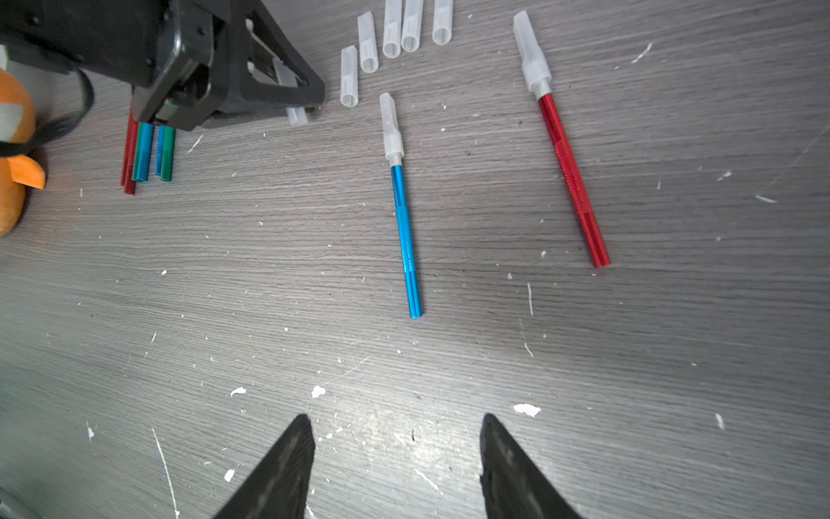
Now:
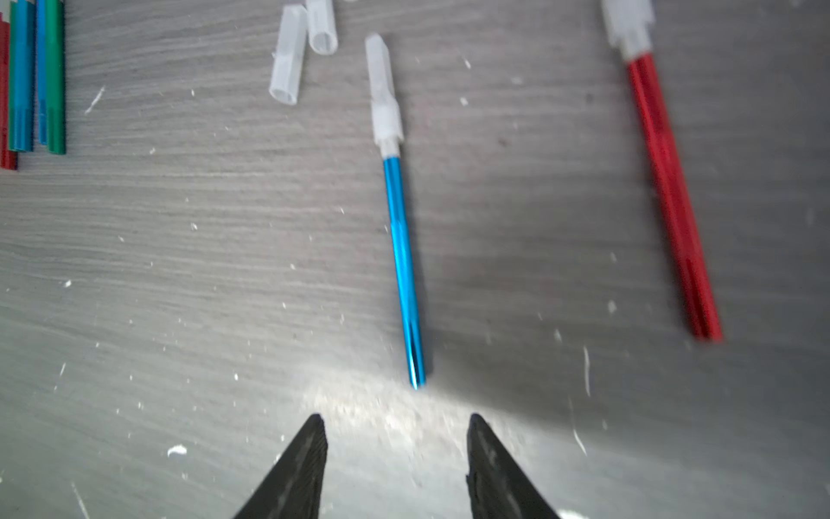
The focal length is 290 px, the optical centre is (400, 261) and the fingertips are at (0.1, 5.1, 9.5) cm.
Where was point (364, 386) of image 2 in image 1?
[378, 325]
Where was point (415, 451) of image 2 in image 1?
[415, 368]
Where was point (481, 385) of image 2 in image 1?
[460, 315]
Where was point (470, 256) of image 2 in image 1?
[450, 228]
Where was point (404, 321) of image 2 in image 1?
[405, 271]
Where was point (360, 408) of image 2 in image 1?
[375, 341]
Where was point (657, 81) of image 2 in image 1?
[556, 110]
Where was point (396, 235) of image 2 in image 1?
[400, 216]
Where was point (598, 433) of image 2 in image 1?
[540, 341]
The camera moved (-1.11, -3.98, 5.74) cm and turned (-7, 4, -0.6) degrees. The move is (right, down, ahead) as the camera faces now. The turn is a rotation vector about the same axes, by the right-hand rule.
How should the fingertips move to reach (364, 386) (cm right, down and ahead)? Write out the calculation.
Match in image 1: (378, 325)
Lens distortion: small
With the camera's turn undone = (378, 325) rotated by (7, -4, 0.6) degrees = (358, 289)
Parallax in y = 289 - 386 = -97 px
Pixels from centre = 289 - 261 = 28 px
Depth = (focal length * move down - pixels from centre * move ahead) / parallax = (290 * (-3.98) - 28 * 5.74) / (-97) = (-1154.2 - 160.72) / (-97) = -1314.92 / (-97) = 13.6 cm
Right of the camera: about -1.7 cm
Down from the camera: about 5.4 cm
From the fingertips = (right, down, depth) - fingertips = (-1.7, 5.4, 13.6) - (0.1, 5.1, 9.5) = (-1.8, 0.3, 4.1) cm
Between the fingers? no
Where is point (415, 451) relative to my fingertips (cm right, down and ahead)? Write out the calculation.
Match in image 1: (415, 368)
Lens distortion: small
With the camera's turn undone = (415, 368) rotated by (7, -4, 0.6) degrees = (394, 329)
Parallax in y = 329 - 451 = -122 px
Pixels from centre = 329 - 261 = 68 px
Depth = (focal length * move down - pixels from centre * move ahead) / parallax = (290 * (-3.98) - 68 * 5.74) / (-122) = (-1154.2 - 390.32) / (-122) = -1544.52 / (-122) = 12.7 cm
Right of the camera: about 0.7 cm
Down from the camera: about 7.8 cm
From the fingertips = (right, down, depth) - fingertips = (0.7, 7.8, 12.7) - (0.1, 5.1, 9.5) = (0.6, 2.7, 3.2) cm
Between the fingers? no
